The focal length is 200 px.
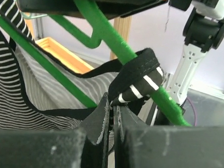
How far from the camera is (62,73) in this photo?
188 millimetres

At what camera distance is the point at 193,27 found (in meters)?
0.47

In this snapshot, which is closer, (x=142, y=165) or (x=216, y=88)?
(x=142, y=165)

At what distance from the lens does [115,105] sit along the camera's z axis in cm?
12.4

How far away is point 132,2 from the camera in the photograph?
0.402 ft

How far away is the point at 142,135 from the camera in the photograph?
39mm

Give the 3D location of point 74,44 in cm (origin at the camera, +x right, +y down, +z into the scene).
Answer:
(-20.5, -21.4, 107.2)

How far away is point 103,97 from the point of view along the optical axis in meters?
0.14

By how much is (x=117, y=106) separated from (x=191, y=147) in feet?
0.28

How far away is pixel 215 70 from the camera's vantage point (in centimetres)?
85.8

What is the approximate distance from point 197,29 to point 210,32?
31mm

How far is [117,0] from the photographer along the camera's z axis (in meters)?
0.11

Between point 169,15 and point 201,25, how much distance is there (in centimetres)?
35.2

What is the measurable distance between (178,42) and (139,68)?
0.80 m

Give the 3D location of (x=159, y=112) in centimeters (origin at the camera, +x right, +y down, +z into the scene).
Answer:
(17.2, 10.6, 72.1)

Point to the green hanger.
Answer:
(107, 31)

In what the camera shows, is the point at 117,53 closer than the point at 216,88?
Yes

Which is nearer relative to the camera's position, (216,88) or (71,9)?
(71,9)
